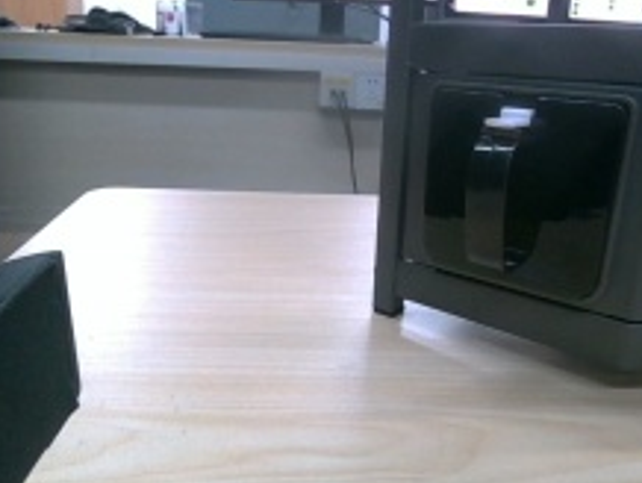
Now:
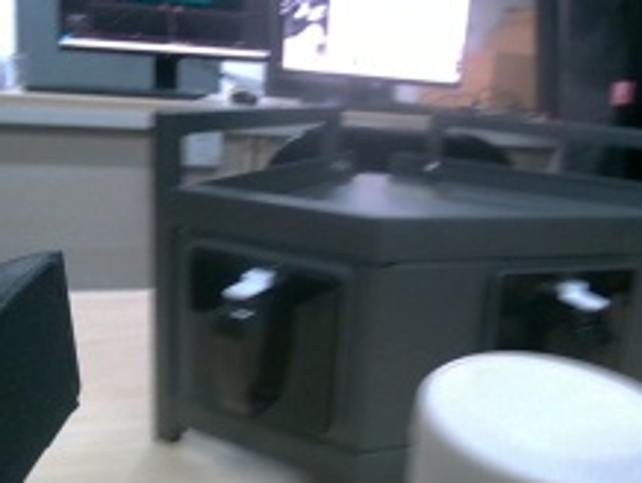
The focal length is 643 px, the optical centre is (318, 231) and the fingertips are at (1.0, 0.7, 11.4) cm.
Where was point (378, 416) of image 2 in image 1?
out of view
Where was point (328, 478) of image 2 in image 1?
[585, 354]
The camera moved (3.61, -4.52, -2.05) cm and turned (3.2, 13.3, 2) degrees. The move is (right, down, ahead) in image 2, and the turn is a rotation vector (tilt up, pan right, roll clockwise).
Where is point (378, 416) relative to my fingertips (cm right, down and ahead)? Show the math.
Same point in image 1: out of view, so can't triangulate
Depth by eye ≈ 24.6 cm
Right of the camera = (x - centre x) × depth / focal length = (378 - 318) × 24.6 / 643 = 2.3 cm
Down from the camera = (y - centre y) × depth / focal length = (416 - 231) × 24.6 / 643 = 7.1 cm
Offset = (right, down, depth) - fingertips = (2.3, 7.1, 24.6) - (1.0, 0.7, 11.4) = (1.3, 6.4, 13.2) cm
Would the fingertips close on that exact spot? no
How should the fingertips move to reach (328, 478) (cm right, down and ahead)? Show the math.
Same point in image 1: (585, 354)
Lens distortion: small
Corrected for the turn = (585, 354) rotated by (-3.2, -13.3, -2) degrees = (429, 376)
Parallax in y = 376 - 478 = -102 px
Pixels from centre = 376 - 231 = 145 px
Depth = (focal length × move down - pixels from centre × move ahead) / parallax = (643 × (-4.52) - 145 × (-2.05)) / (-102) = (-2906.36 - (-297.25)) / (-102) = -2609.11 / (-102) = 25.6 cm
Right of the camera = (x - centre x) × depth / focal length = (328 - 318) × 25.6 / 643 = 0.4 cm
Down from the camera = (y - centre y) × depth / focal length = (478 - 231) × 25.6 / 643 = 9.8 cm
Offset = (right, down, depth) - fingertips = (0.4, 9.8, 25.6) - (1.0, 0.7, 11.4) = (-0.6, 9.1, 14.2) cm
Would the fingertips close on that exact spot? no
